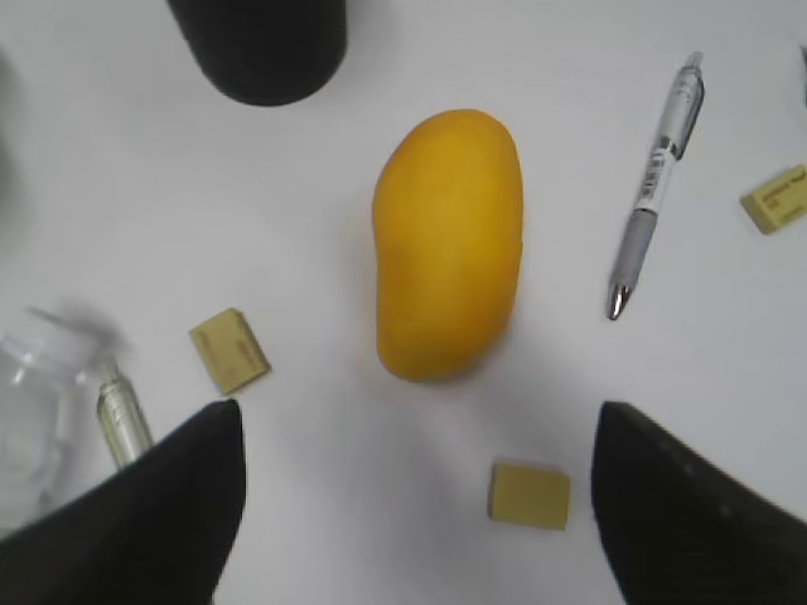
> How much is the width of the mango?
2.4 inches
> How far does the mango lie from the point of view of this shot?
9.3 inches
> longest dimension the mango
4.4 inches
